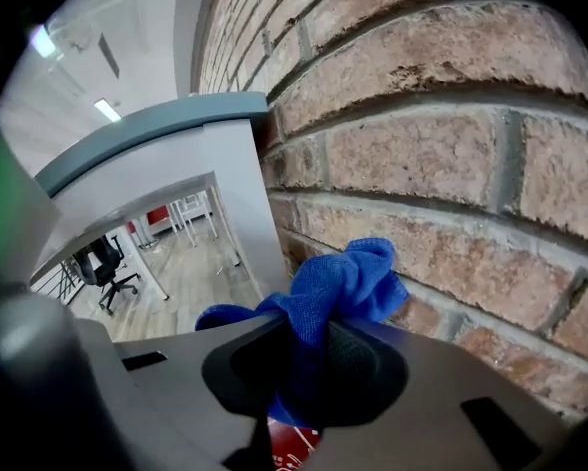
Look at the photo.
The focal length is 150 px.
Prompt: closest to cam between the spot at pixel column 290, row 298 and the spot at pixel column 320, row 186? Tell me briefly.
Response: Closer: the spot at pixel column 290, row 298

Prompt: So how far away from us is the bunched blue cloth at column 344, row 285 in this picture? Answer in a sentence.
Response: I'd say 100 millimetres.

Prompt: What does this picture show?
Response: It shows a gripper holding a crumpled blue cloth next to a brick wall, with an office-like room in the background.

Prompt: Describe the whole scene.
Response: A gripper with dark finger pads holds a bunched blue cloth close to the camera, beside a brick wall on the right. On the left, past a white frame with a grey top edge, is a room with a light wood-look floor, a black office chair and some white legs like those of tables. Bright lights are on the ceiling, and part of something red with white markings shows at the bottom.

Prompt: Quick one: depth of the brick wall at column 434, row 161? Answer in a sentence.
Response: It's 54 millimetres away.

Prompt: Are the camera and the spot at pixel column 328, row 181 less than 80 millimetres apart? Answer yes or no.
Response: No.

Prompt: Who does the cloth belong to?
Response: Can't tell from the photo.

